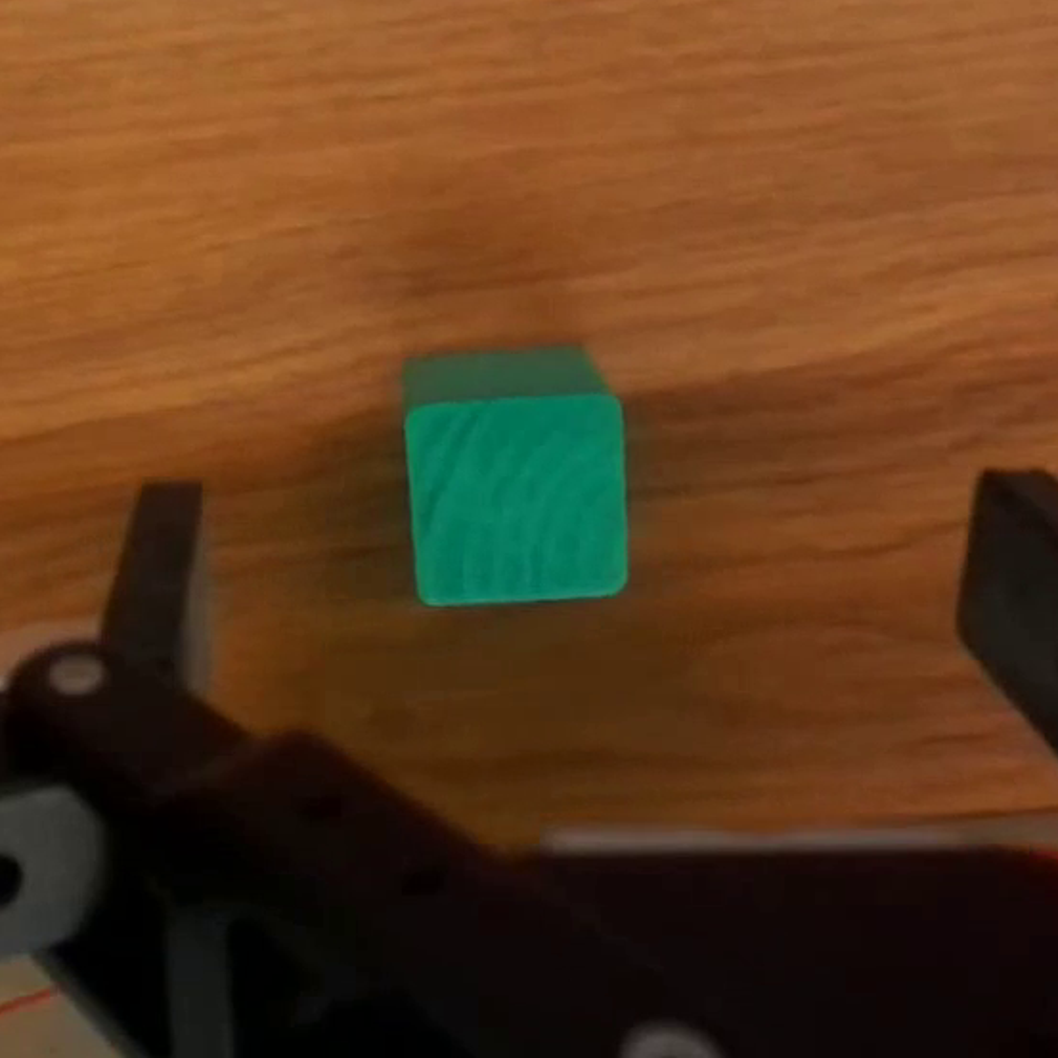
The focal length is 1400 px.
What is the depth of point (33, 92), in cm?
21.5
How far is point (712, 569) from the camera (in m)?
0.230
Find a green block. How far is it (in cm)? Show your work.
Location: (513, 410)
Edge pixels: (408, 482), (624, 469)
Span in pixels = √((624 - 408)² + (482 - 469)²) = 216 px
Physical span ≈ 3.0 cm
Distance = focal length · physical span / span in pixels = 1400 · 3.0 / 216 = 19.4 cm
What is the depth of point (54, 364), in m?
0.226
